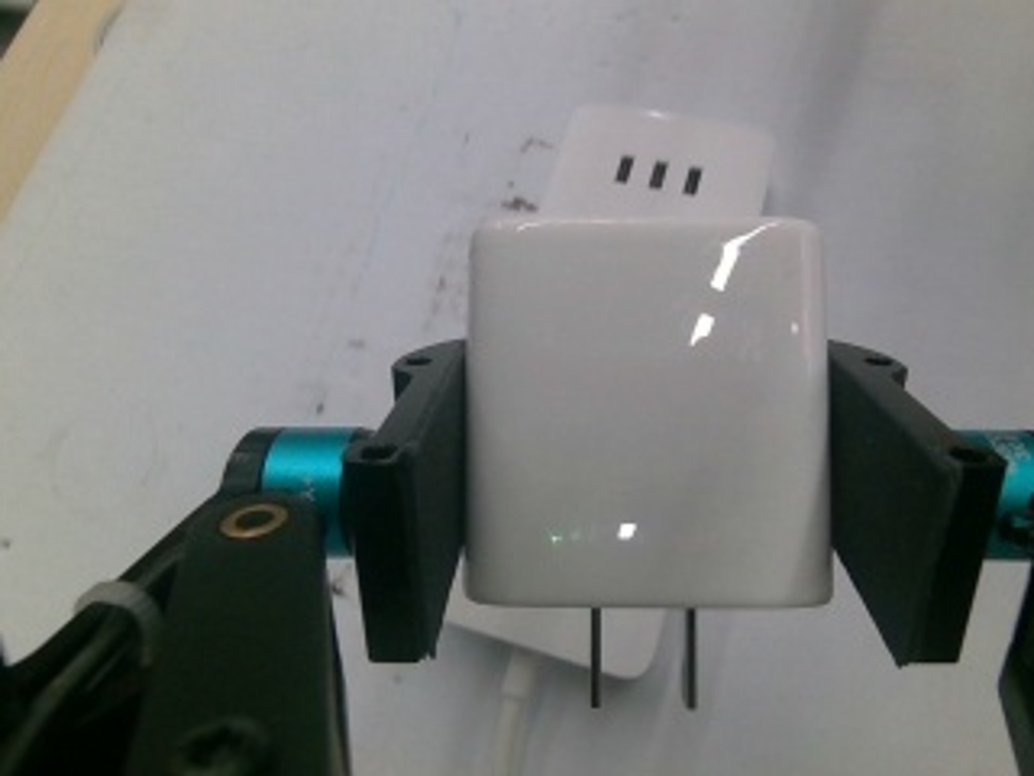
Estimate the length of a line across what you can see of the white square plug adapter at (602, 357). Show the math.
True size ~ 4.8 cm
Endpoints: (470, 357), (825, 357)
Size in pixels = 825 - 470 = 355 px
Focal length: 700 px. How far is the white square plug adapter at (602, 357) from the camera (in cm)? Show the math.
Distance = focal length * true size / size in pixels = 700 * 4.8 / 355 = 9.5 cm
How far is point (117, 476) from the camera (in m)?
0.304
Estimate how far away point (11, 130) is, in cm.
38.3
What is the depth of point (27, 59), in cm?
40.1
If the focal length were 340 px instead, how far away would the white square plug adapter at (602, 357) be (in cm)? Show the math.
Distance = focal length * true size / size in pixels = 340 * 4.8 / 355 = 4.6 cm
